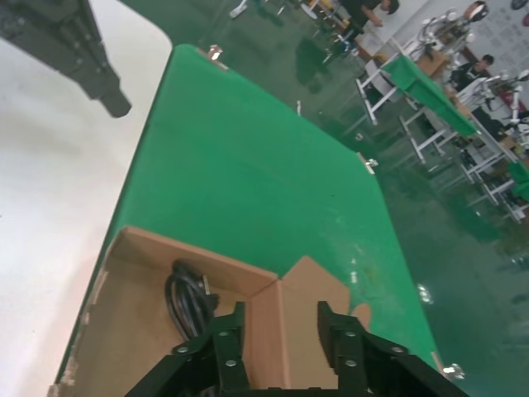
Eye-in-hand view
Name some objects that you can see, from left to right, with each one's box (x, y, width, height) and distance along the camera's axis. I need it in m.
1. cardboard box: [49, 227, 301, 170]; 0.292 m
2. green table: [98, 45, 338, 321]; 0.517 m
3. black coiled cable: [164, 260, 54, 80]; 0.301 m
4. metal clip: [198, 44, 30, 27]; 0.738 m
5. green table: [383, 55, 94, 81]; 3.565 m
6. cardboard box: [417, 50, 33, 29]; 3.935 m
7. cardboard box: [443, 86, 28, 33]; 4.004 m
8. metal clip: [443, 363, 22, 17]; 0.572 m
9. cardboard box: [501, 136, 16, 14]; 4.429 m

